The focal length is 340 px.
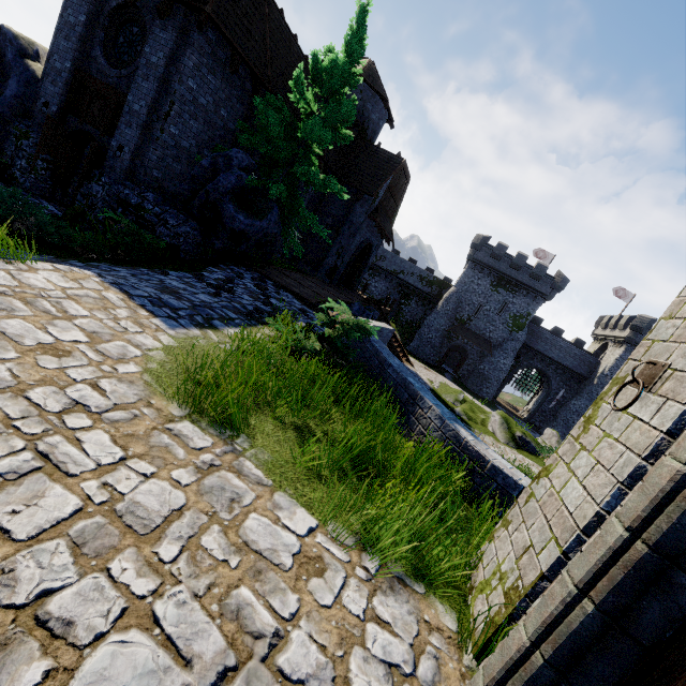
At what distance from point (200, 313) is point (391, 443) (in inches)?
143

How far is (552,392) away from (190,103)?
48.4 meters

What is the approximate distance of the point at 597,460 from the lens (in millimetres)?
2324

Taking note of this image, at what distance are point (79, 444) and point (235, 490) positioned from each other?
1.09 meters

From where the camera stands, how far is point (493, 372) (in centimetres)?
4266

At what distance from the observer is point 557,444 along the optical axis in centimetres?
1823

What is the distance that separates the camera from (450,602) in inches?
106

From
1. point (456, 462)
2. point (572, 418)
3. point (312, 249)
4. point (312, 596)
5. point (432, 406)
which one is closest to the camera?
point (312, 596)

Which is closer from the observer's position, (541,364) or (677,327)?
(677,327)

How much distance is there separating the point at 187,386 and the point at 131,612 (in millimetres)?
2206

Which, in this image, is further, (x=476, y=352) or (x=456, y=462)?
(x=476, y=352)

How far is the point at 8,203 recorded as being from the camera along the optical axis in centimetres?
811

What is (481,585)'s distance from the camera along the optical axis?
2.74 m

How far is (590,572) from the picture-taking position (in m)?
1.53

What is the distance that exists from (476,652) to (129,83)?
629 inches

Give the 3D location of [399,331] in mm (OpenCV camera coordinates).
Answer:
(8116, -1623, 49469)

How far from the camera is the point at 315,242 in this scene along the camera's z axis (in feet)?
73.0

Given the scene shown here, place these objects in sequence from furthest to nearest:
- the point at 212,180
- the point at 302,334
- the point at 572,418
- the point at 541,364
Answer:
the point at 541,364, the point at 572,418, the point at 212,180, the point at 302,334

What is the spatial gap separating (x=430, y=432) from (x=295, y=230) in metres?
10.4

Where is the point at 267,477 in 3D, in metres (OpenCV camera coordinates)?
(-0.64, 1.15, 2.92)

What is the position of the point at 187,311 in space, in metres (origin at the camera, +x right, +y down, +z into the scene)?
(-2.45, -0.50, 5.39)

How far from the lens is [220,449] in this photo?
116 inches

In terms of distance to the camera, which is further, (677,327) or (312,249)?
(312,249)
